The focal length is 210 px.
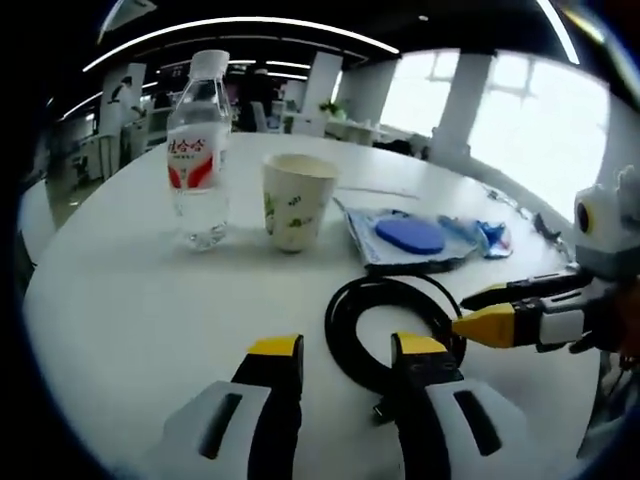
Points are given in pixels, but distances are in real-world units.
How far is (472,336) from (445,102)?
3.438 m

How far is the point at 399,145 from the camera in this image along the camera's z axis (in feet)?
7.585

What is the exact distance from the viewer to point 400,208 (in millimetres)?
363

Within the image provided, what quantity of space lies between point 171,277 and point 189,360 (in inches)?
3.13

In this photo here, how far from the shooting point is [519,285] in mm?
131

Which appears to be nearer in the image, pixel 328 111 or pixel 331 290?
pixel 331 290

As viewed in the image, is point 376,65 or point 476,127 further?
point 376,65

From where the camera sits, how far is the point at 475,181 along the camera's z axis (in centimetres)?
114.4

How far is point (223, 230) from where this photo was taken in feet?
0.596

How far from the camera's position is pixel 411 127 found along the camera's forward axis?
123.94 inches

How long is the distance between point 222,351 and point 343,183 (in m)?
0.352

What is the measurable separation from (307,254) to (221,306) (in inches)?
3.83

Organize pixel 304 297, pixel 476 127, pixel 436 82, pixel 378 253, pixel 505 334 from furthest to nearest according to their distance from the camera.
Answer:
pixel 436 82 → pixel 476 127 → pixel 378 253 → pixel 304 297 → pixel 505 334

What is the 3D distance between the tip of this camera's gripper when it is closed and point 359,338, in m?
0.029

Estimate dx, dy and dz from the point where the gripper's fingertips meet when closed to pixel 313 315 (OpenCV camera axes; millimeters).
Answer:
(-18, 1, 26)

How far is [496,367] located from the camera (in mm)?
132

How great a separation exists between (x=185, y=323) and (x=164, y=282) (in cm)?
4.9

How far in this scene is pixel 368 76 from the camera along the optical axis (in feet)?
13.223

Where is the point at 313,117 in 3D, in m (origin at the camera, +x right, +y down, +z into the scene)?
(-0.397, -1.788, 2.565)

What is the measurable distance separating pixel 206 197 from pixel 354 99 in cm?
594.5

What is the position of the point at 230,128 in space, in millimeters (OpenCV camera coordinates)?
(-94, -98, 141)

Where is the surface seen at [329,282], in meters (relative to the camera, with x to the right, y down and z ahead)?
(-0.011, 0.032, 0.183)

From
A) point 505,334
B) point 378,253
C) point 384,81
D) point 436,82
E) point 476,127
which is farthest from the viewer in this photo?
point 384,81

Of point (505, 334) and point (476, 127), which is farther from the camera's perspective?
point (476, 127)

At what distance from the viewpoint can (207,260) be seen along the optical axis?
16.4 centimetres

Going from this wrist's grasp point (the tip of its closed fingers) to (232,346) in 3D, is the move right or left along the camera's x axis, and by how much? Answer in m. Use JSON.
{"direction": "left", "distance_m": 0.068}

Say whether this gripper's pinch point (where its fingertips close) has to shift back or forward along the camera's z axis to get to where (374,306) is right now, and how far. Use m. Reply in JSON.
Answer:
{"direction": "forward", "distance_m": 0.046}
